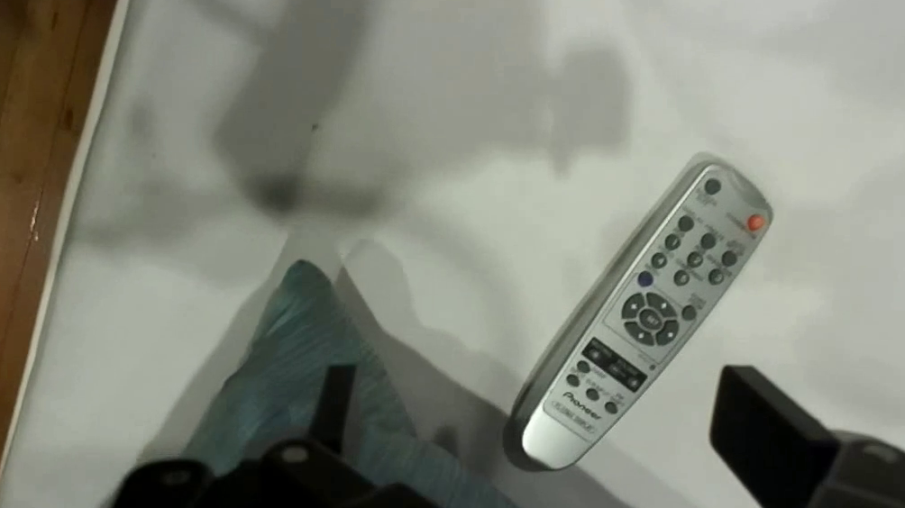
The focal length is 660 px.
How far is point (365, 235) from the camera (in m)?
0.302
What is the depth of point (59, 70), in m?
0.830
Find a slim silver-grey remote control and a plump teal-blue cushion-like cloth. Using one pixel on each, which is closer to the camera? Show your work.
Slim silver-grey remote control: pixel (677, 265), depth ≈ 30.8 cm
Plump teal-blue cushion-like cloth: pixel (308, 339), depth ≈ 25.7 cm
Depths: 25.7 < 30.8
Answer: plump teal-blue cushion-like cloth
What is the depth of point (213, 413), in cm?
24.8
